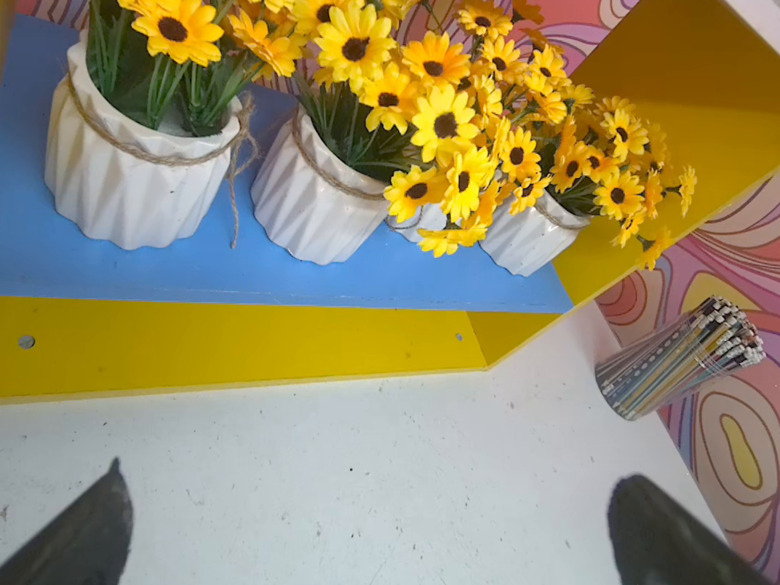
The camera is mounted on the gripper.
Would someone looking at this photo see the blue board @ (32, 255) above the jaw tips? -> Yes.
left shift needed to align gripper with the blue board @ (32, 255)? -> Yes.
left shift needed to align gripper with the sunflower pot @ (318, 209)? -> Yes.
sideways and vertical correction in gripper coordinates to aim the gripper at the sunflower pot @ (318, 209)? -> You'd move 3.0 centimetres to the left and 4.0 centimetres down.
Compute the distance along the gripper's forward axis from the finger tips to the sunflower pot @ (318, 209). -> Approx. 21.1 centimetres.
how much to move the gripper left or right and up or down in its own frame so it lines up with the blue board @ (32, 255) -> In the tool frame, pointing the fingers straight at the blue board @ (32, 255) calls for a shift of 16.7 centimetres to the left and 3.4 centimetres down.
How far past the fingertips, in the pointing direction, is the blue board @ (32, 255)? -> That'd be 14.8 centimetres.
